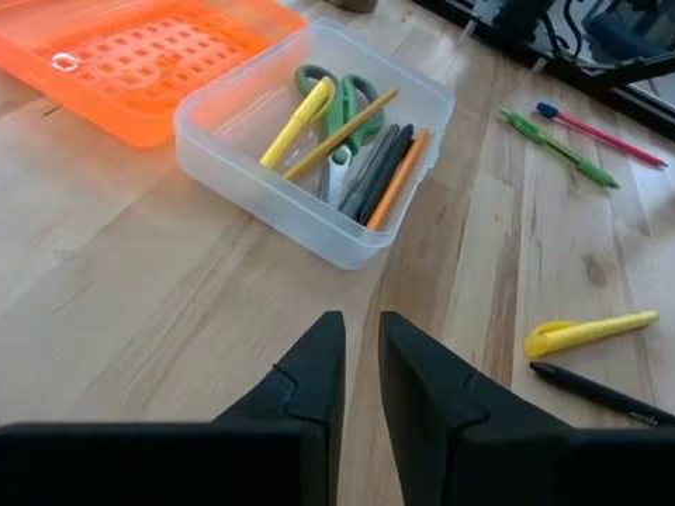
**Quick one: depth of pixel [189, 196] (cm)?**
approximately 25.1 centimeters

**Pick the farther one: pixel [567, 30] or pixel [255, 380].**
pixel [567, 30]

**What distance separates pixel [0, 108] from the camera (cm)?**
approximately 24.2 centimeters

